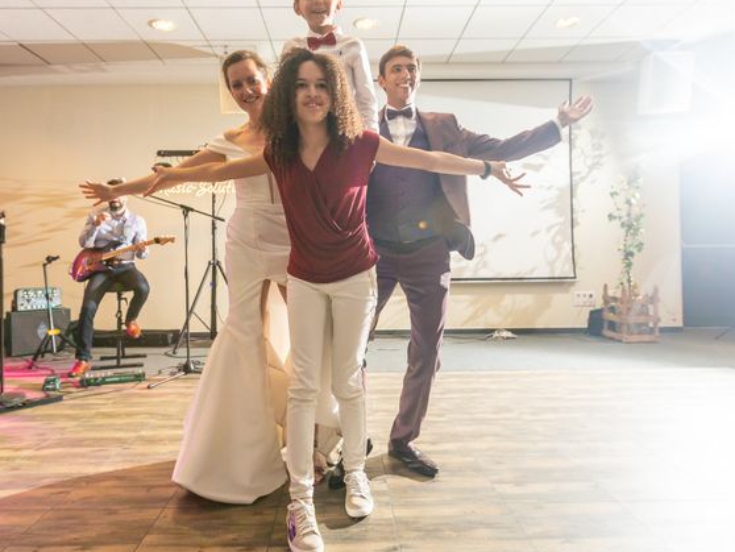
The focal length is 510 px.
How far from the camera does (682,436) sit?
101 inches

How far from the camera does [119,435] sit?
2.63 m

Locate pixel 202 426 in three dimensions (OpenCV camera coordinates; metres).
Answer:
(-0.60, 0.54, 1.86)

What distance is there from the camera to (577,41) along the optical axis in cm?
529

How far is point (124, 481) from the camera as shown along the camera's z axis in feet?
6.76

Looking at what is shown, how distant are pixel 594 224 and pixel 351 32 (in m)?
3.56

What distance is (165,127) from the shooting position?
238 inches

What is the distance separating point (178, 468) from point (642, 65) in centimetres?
637

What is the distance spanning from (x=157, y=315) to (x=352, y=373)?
5.00 metres

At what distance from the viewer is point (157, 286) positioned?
607cm

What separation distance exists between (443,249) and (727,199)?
5797 millimetres

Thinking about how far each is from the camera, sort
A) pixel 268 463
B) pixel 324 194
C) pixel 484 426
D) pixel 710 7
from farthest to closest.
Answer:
pixel 710 7 → pixel 484 426 → pixel 268 463 → pixel 324 194

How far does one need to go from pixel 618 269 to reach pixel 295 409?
5571mm

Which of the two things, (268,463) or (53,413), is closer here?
(268,463)

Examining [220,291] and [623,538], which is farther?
[220,291]

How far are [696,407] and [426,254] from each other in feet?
6.94

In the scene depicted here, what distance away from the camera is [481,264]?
19.9 ft

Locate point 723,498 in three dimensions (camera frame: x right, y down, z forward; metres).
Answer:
(1.29, 0.81, 1.91)

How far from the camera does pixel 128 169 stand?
6053 mm

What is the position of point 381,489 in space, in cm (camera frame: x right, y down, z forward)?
(5, 81, 197)

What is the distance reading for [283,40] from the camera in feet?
17.1

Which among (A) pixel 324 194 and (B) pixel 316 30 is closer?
(A) pixel 324 194

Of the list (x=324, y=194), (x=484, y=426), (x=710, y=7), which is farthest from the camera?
(x=710, y=7)
